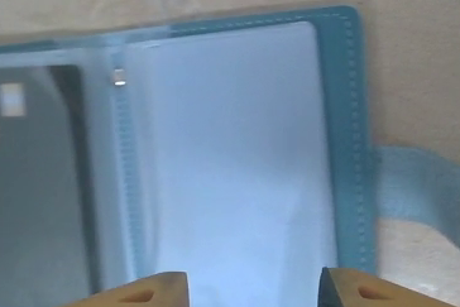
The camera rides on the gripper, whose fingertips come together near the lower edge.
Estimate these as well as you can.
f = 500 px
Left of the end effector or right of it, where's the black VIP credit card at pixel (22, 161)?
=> left
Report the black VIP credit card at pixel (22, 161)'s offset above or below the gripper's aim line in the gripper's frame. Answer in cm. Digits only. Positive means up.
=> -2
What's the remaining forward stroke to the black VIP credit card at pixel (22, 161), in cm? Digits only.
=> 8
